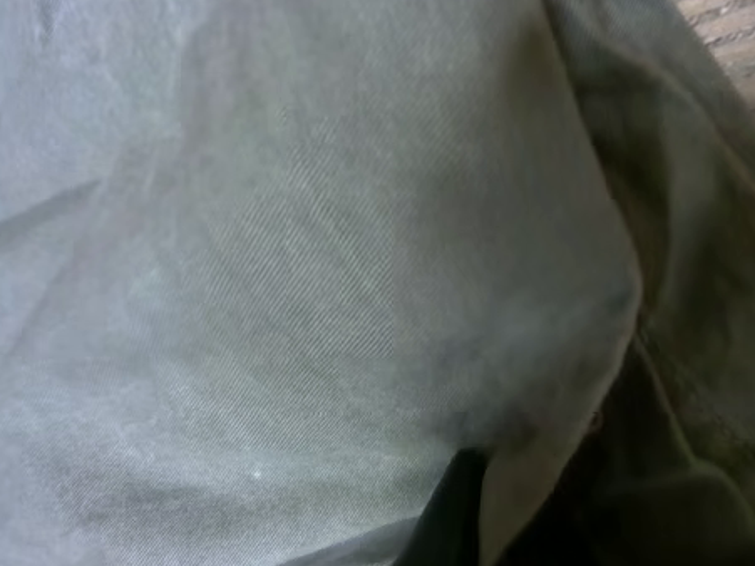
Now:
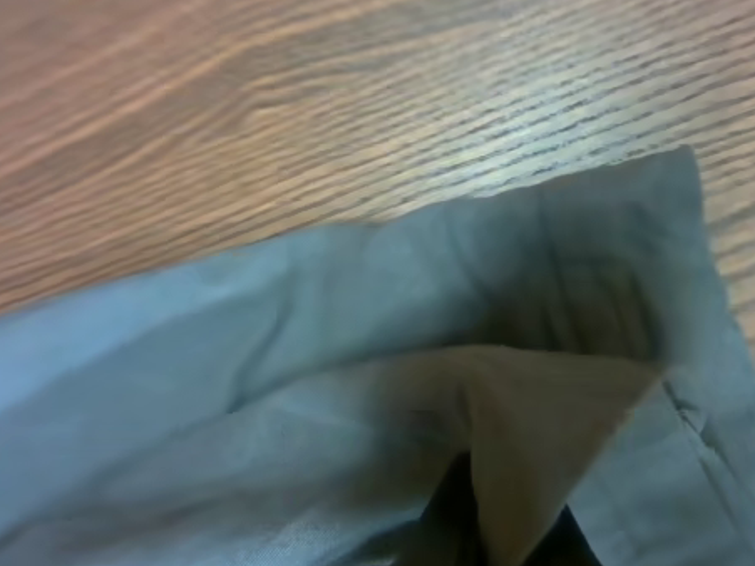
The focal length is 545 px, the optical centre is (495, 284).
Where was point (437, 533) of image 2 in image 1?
on the gripper
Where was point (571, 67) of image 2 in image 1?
out of view
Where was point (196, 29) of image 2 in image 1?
out of view
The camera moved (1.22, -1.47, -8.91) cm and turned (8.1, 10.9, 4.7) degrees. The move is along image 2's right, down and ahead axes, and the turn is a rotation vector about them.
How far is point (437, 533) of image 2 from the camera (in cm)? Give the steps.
Same point in image 1: it moves with the camera, so can't triangulate
Depth by eye ~ 6.5 cm
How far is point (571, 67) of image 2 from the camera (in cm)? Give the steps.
Same point in image 1: out of view, so can't triangulate
Depth by eye ~ 16.8 cm
